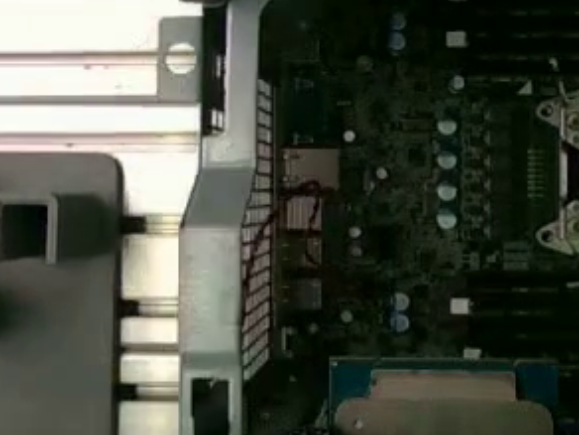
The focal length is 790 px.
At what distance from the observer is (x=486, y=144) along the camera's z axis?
1.121ft

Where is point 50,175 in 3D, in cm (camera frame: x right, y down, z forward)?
(-11.3, -2.1, 39.3)

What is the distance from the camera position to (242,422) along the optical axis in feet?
0.704

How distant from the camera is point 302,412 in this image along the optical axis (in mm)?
310

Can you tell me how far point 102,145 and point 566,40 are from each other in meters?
0.226

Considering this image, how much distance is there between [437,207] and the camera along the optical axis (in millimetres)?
348

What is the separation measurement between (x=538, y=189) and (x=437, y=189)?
0.045m

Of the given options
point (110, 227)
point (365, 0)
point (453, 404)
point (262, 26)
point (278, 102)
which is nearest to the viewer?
point (453, 404)

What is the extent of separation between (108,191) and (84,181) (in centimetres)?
1.2

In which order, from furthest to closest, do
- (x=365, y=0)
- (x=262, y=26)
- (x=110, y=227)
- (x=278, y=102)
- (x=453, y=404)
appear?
(x=110, y=227)
(x=365, y=0)
(x=278, y=102)
(x=262, y=26)
(x=453, y=404)

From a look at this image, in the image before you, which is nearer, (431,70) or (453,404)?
(453,404)

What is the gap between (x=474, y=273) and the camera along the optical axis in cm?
34.4

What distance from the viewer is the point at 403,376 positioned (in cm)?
16.4

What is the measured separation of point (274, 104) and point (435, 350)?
13.0 centimetres

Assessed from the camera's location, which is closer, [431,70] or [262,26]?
[262,26]

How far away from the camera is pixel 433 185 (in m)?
0.348

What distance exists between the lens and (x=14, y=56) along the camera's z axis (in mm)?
402

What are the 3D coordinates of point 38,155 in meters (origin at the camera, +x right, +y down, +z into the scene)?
(-0.119, -0.030, 0.394)

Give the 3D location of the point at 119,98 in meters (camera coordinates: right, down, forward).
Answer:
(-0.081, -0.058, 0.393)

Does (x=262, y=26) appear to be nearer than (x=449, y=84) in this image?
Yes

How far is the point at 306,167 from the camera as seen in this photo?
1.077 ft

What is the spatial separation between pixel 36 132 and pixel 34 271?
6.7 cm

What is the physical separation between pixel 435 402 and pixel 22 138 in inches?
11.98
